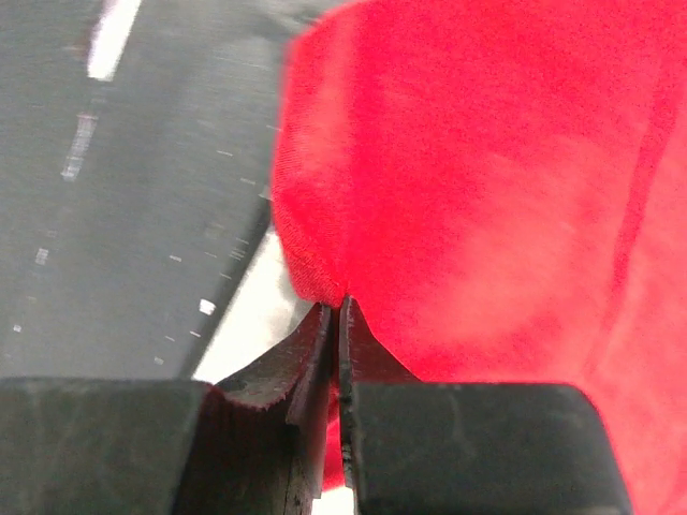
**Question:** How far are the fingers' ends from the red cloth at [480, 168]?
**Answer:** 7.0 cm

